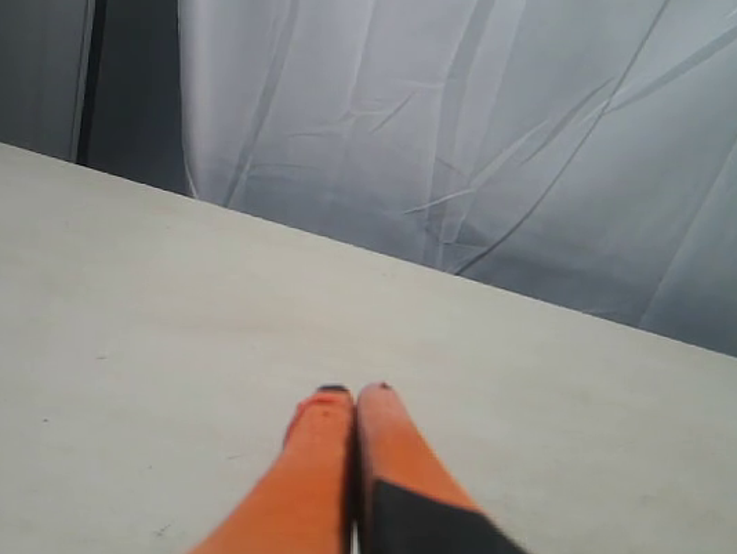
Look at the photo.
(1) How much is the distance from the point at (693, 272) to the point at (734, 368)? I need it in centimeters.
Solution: approximately 11.6 centimeters
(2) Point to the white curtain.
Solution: (489, 118)
